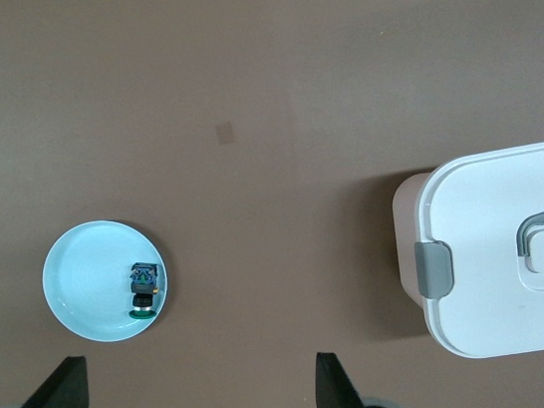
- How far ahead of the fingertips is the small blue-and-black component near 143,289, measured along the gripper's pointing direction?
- 39 cm
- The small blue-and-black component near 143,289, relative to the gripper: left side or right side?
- left
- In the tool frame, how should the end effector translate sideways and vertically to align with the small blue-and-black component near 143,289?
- left 11 cm, down 8 cm
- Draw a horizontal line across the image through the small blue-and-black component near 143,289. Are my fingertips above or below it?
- below
